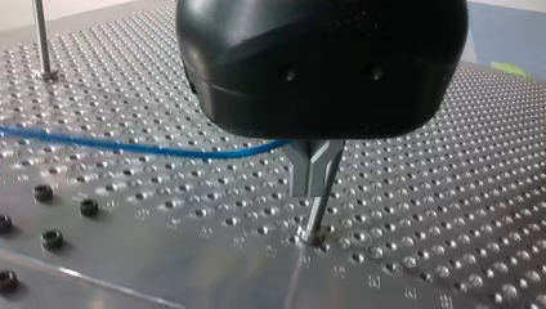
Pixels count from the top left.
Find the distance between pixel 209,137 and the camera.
Maybe 32.9 centimetres.
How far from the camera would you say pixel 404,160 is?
35.5 centimetres, roughly.
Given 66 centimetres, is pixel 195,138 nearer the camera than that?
yes
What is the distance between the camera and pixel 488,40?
That's 97.4 centimetres.
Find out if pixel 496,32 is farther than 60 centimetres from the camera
yes
